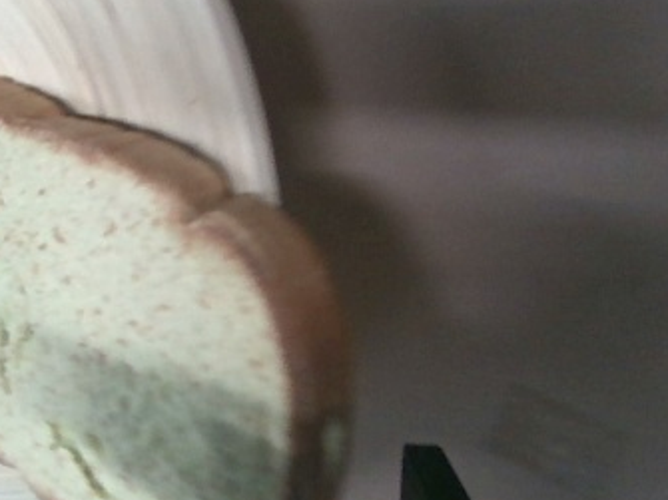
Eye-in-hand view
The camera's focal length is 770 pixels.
In this image, the depth of pixel (581, 56) is roughly 6.8 inches.
Measured from the camera, the closer of pixel (252, 279) and pixel (58, 257) is pixel (252, 279).
The distance between the lens and pixel (419, 265) is 8.0 inches.
The range from the camera to pixel (471, 345) is 8.1 inches.
The depth of pixel (389, 46) is 7.4 inches.
From where the picture was taken, pixel (659, 355) is about 7.5 inches away.
